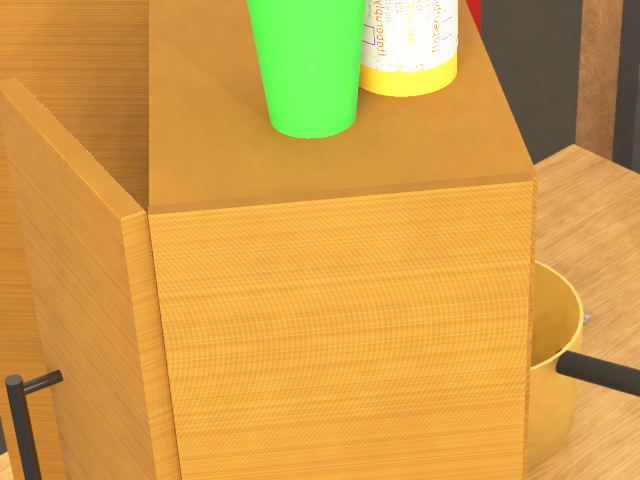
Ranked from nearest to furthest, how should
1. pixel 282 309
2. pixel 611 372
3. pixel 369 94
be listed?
pixel 282 309 < pixel 369 94 < pixel 611 372

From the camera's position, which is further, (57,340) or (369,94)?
(57,340)

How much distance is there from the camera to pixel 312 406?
0.83m

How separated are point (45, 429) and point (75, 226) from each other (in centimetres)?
53.0

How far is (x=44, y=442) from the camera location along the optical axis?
132.2cm

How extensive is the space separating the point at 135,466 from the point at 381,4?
0.30 metres

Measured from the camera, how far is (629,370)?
1.28 meters

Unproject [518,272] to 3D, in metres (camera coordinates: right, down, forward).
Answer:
(0.103, 0.017, 0.789)

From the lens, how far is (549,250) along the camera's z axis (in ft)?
5.42

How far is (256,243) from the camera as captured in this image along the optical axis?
30.09 inches

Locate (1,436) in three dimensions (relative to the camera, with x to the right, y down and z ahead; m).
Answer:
(-0.496, 0.306, 2.379)

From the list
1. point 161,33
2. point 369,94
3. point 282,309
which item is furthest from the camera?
point 161,33

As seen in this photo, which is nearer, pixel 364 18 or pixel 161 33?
pixel 364 18

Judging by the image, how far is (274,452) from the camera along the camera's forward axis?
2.760ft

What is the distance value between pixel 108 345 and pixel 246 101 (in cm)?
15.4

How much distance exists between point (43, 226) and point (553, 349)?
70.4 cm

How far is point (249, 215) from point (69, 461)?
33.7cm

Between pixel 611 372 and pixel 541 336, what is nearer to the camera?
pixel 611 372

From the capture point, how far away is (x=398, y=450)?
2.785ft

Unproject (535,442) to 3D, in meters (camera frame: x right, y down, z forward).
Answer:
(0.191, 0.180, 1.357)

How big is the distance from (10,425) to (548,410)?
1.537 ft

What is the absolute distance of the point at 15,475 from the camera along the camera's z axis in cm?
134.7

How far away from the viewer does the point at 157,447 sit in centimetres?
83.2
